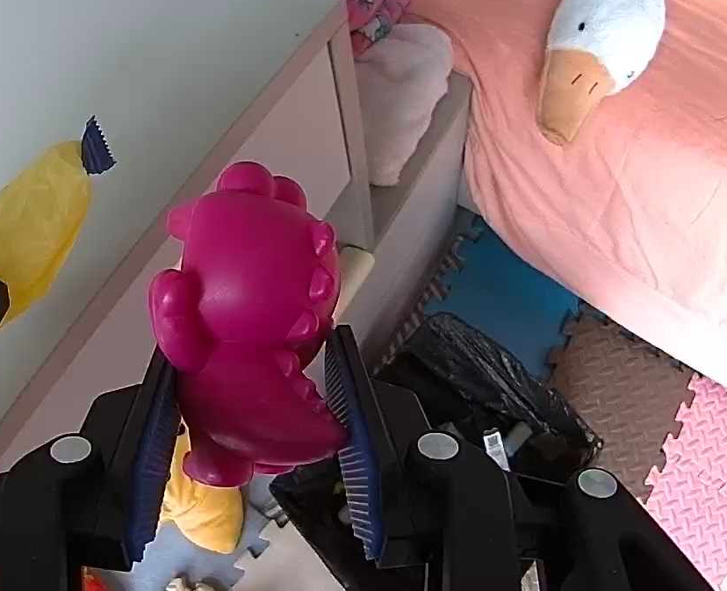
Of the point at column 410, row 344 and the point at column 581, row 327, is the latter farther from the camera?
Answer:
Yes.
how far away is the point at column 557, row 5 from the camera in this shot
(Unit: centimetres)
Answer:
61.9 cm.
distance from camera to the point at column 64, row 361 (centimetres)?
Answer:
21.9 cm.
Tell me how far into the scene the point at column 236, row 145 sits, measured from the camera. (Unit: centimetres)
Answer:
25.8 cm.
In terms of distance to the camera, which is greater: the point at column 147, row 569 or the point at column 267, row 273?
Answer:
The point at column 147, row 569.
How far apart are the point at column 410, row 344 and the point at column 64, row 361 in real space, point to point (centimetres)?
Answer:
56.6 cm.
